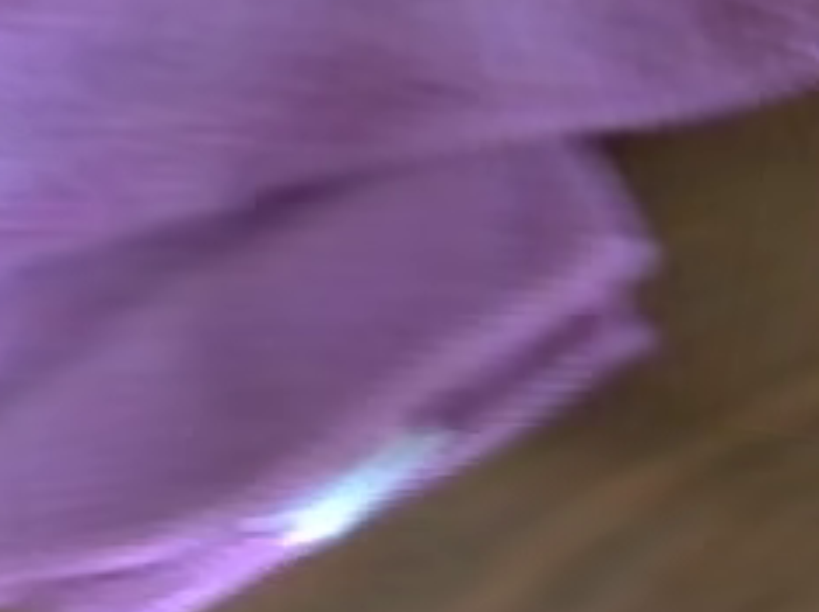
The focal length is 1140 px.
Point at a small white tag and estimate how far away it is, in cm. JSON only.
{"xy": [344, 505], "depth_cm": 14.5}
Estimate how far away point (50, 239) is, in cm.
15.9
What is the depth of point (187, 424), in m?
0.15
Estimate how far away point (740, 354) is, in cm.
14.2
